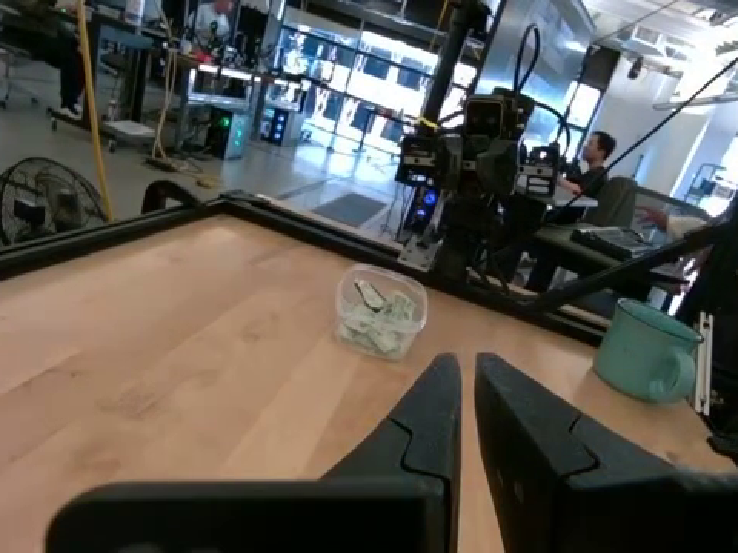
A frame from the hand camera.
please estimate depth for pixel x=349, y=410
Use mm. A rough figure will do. 403 millimeters
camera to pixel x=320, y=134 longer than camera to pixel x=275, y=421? Yes
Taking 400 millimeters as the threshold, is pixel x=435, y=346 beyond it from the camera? Yes
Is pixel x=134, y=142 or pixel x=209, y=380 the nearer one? Pixel x=209, y=380
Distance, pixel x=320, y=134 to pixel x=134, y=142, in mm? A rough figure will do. 1744 millimeters
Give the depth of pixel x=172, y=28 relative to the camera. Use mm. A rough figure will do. 4274 millimeters
